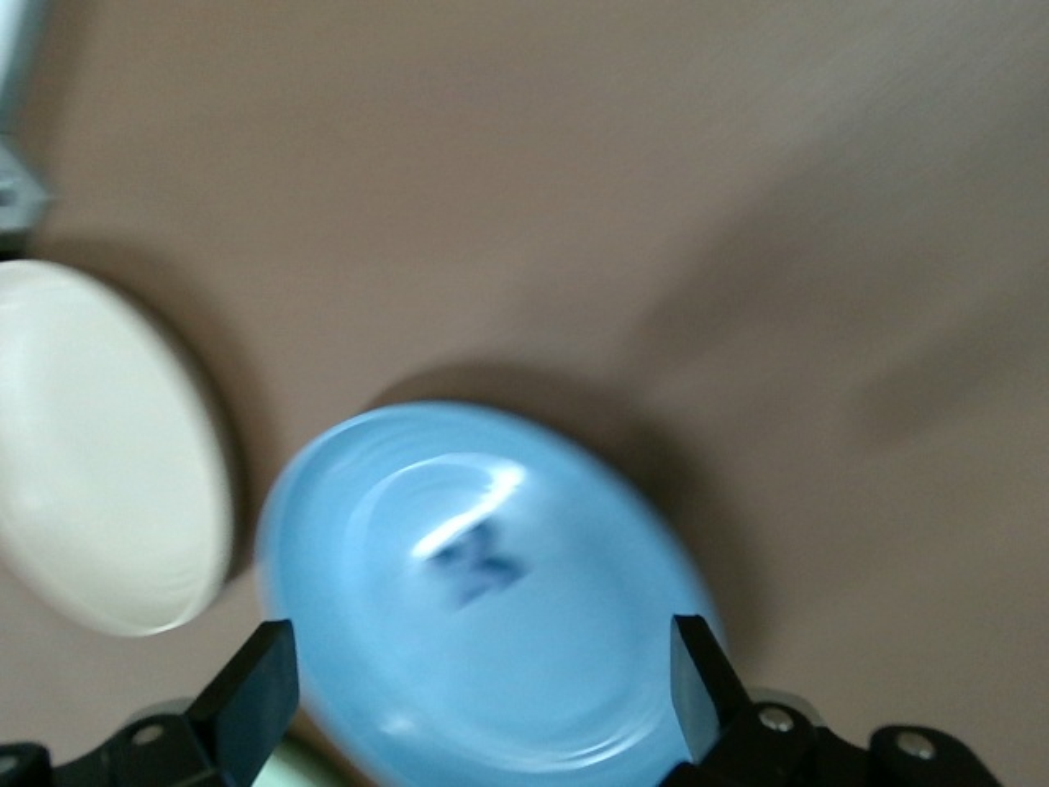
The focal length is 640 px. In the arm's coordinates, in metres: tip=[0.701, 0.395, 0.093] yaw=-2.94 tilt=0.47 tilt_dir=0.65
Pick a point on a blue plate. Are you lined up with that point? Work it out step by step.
Blue plate: pixel (479, 586)
Spot straight below the gripper: (588, 497)
Offset right in the picture ≈ -0.047 m
Offset up in the picture ≈ -0.052 m
Picture right, in the arm's axes = (cos(yaw), sin(yaw)) = (cos(-2.94), sin(-2.94)) = (-0.980, -0.200)
Picture up, in the arm's axes = (-sin(yaw), cos(yaw)) = (0.200, -0.980)
Move = offset right × picture right + offset up × picture up = -0.047 × (-0.980, -0.200) + (-0.052) × (0.200, -0.980) = (0.036, 0.060) m
Target = tip + move = (0.701, 0.395) + (0.036, 0.060) = (0.737, 0.455) m
Distance to move = √(0.036² + 0.060²) = 0.070 m
Lined up (within 0.02 m)? 0.070 ≥ 0.02, so no
